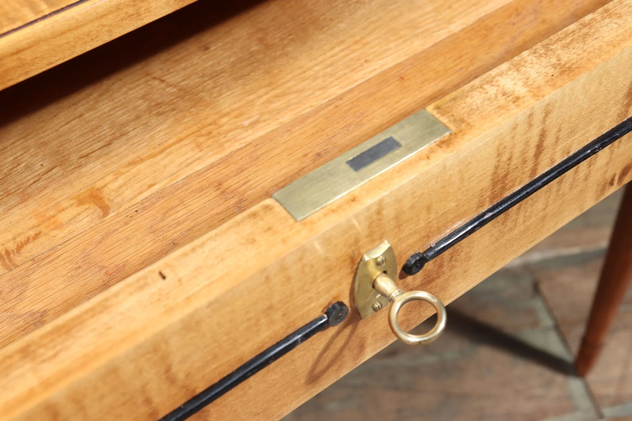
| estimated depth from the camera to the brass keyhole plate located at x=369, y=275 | 0.381 m |
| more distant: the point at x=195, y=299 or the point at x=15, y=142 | the point at x=15, y=142 |
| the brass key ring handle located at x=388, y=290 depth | 0.380 m |
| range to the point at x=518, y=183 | 0.410 m |
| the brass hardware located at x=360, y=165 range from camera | 0.374 m |
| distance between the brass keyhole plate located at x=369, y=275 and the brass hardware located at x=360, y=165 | 0.040 m |
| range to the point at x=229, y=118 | 0.426 m |
